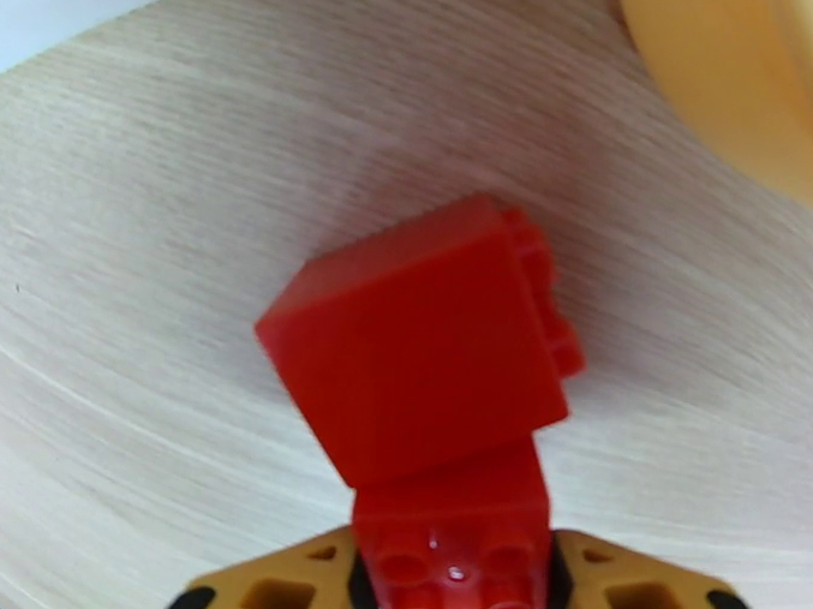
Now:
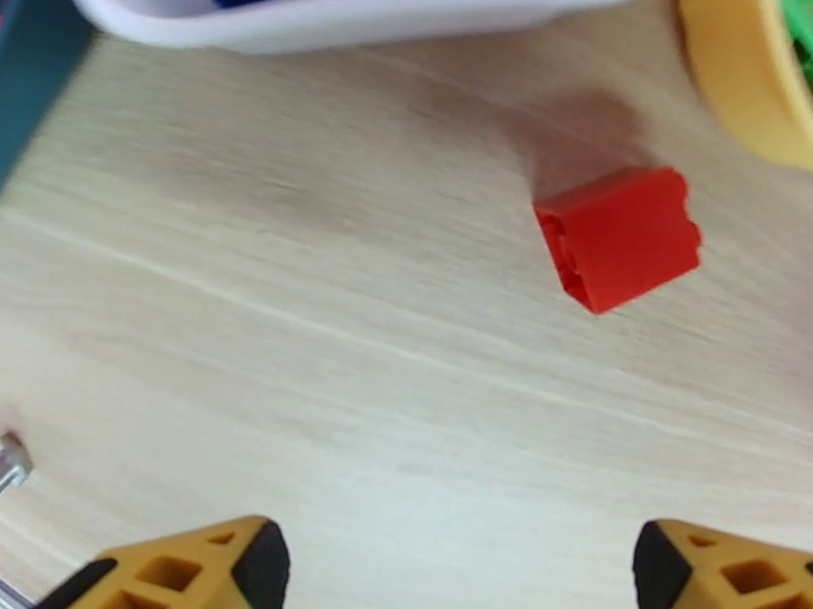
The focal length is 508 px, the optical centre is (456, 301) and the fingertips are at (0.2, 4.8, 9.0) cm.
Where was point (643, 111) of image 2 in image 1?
[519, 84]
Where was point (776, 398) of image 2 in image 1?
[736, 522]
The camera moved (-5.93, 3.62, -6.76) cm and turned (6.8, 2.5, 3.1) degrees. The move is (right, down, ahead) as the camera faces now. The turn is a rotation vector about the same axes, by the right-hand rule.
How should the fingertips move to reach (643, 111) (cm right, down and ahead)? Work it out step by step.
Match in image 1: (519, 84)
Lens distortion: too large to triangulate
Depth ~ 15.8 cm
Right of the camera ~ 6.5 cm
Down from the camera ~ -6.6 cm
Offset = (right, down, depth) - fingertips = (6.5, -6.6, 15.8) - (0.2, 4.8, 9.0) = (6.3, -11.4, 6.8) cm
Between the fingers? no
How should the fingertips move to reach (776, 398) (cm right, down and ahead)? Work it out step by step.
Match in image 1: (736, 522)
Lens distortion: too large to triangulate
Depth ~ 19.2 cm
Right of the camera ~ 14.6 cm
Down from the camera ~ 4.4 cm
Offset = (right, down, depth) - fingertips = (14.6, 4.4, 19.2) - (0.2, 4.8, 9.0) = (14.4, -0.4, 10.2) cm
Between the fingers? no
